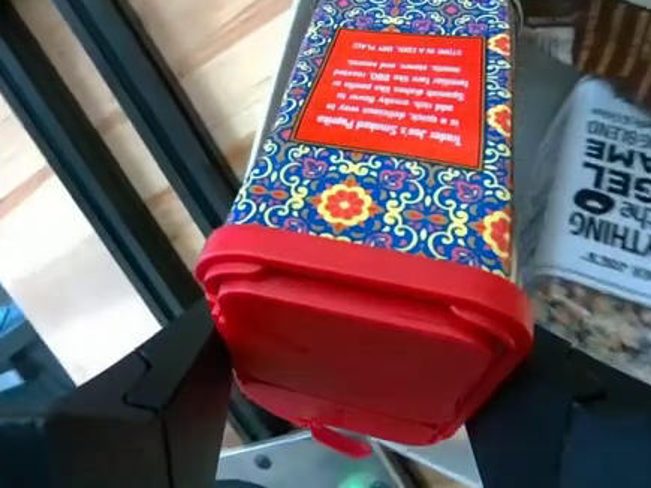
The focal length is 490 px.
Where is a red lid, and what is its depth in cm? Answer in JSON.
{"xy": [379, 336], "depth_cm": 6.6}
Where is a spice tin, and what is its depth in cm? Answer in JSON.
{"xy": [358, 276], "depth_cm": 6.3}
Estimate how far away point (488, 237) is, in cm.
6.7
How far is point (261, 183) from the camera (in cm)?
7.5
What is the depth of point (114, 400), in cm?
6.0
